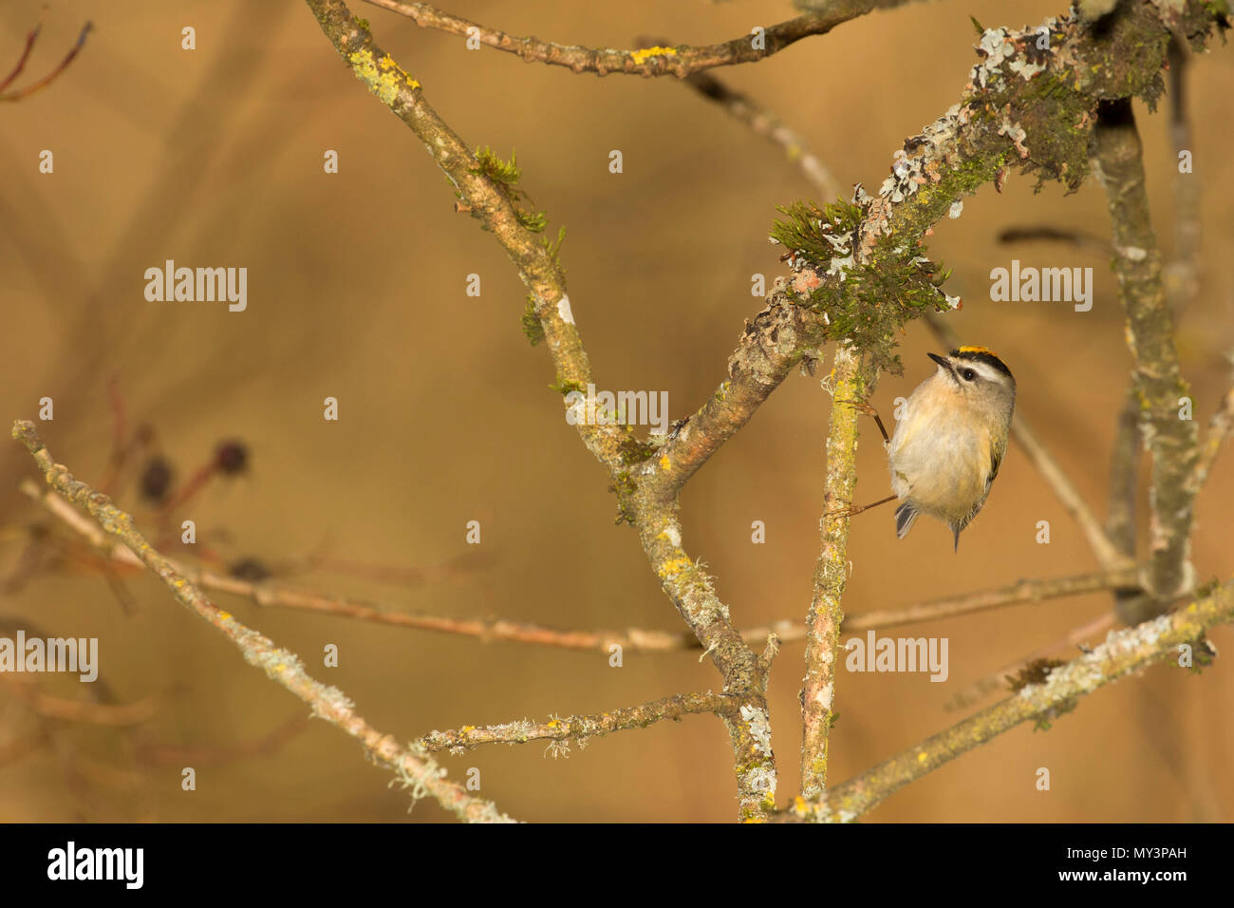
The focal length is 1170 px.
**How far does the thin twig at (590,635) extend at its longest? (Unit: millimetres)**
About 496 millimetres

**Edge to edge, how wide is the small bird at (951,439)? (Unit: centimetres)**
About 5.0 centimetres

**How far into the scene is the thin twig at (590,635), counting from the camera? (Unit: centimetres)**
About 53.4 centimetres

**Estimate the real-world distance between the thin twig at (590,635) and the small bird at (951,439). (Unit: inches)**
About 7.4 inches

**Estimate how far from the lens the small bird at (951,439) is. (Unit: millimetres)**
About 539 millimetres

